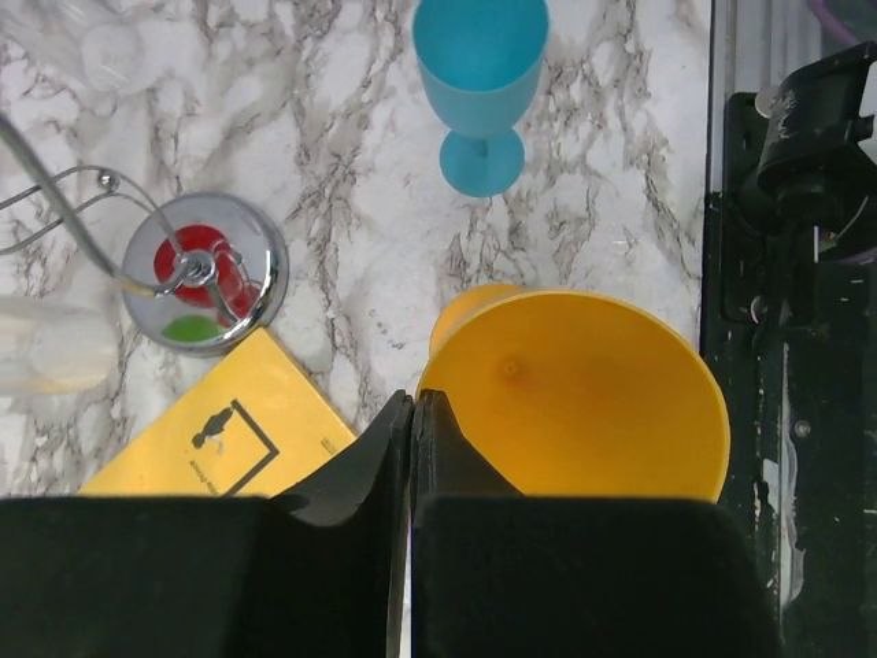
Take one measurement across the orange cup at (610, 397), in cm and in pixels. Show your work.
Physical size ≈ 8.2 cm
Endpoints: (419, 382), (723, 406)
Size in the image = √((723 - 419)² + (406 - 382)²) = 305 px
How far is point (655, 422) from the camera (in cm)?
16.5
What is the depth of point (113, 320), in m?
0.481
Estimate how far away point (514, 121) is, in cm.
35.7
